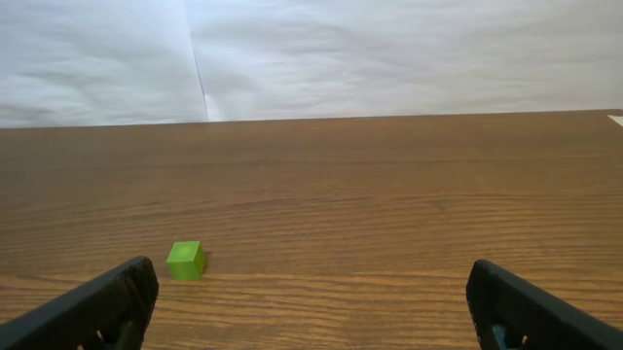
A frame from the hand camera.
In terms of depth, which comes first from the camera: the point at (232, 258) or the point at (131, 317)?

the point at (131, 317)

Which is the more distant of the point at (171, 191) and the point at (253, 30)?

the point at (253, 30)

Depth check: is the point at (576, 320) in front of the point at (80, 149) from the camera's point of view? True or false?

true

